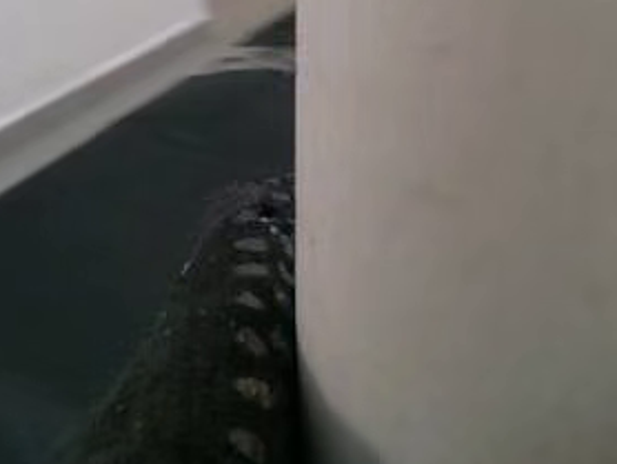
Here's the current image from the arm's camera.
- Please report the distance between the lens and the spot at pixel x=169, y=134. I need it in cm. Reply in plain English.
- Maybe 44.3 cm.
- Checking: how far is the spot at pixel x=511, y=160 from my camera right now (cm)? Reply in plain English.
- Looks like 5.4 cm.
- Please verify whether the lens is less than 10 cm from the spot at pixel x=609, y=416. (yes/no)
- Yes.
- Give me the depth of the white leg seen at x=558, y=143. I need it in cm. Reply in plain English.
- It's about 5.3 cm away.
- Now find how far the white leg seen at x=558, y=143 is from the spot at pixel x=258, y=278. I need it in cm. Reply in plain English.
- Looks like 2.9 cm.
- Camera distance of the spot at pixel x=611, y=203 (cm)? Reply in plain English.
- 5.4 cm, roughly.
